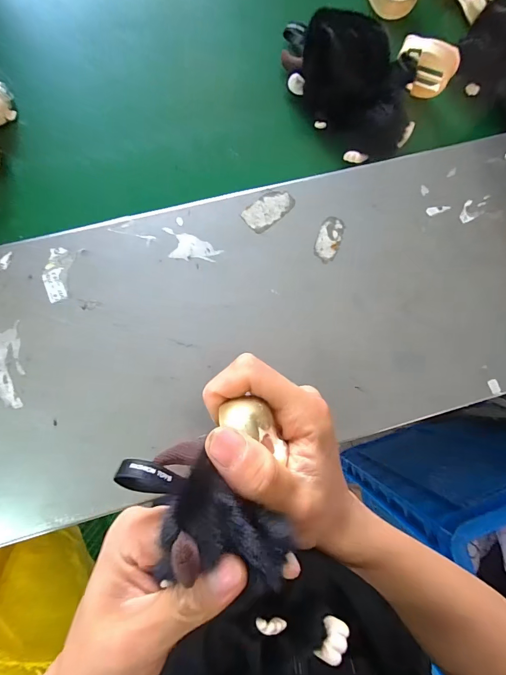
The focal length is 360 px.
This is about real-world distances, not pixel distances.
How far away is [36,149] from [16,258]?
0.406 ft

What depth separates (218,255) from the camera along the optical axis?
12.72 inches

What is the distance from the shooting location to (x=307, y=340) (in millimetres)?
325

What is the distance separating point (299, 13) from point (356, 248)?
0.837 ft

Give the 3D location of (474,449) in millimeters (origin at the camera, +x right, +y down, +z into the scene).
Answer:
(468, 236, 770)

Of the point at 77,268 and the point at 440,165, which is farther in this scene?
the point at 440,165

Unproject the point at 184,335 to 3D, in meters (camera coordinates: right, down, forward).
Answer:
(-0.060, -0.002, 0.314)

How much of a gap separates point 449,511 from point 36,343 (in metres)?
0.61

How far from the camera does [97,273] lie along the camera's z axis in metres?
0.31

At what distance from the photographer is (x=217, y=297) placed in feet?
1.05

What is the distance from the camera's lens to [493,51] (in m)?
0.36

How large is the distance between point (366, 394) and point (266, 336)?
0.334 feet

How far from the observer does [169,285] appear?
0.32 metres

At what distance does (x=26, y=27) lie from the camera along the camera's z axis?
1.173ft

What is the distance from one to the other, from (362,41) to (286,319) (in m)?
0.26

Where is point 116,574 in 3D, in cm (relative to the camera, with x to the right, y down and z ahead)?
(-6.6, 11.4, 17.5)

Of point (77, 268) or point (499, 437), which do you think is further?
point (499, 437)

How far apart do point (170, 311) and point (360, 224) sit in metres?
0.19

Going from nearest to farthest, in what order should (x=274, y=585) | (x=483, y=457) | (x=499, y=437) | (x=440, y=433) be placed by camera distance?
(x=274, y=585) < (x=483, y=457) < (x=499, y=437) < (x=440, y=433)

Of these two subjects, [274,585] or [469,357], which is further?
[469,357]

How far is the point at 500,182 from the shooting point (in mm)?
353

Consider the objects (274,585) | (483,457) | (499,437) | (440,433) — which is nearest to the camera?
(274,585)

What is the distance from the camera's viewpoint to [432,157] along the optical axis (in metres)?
0.34
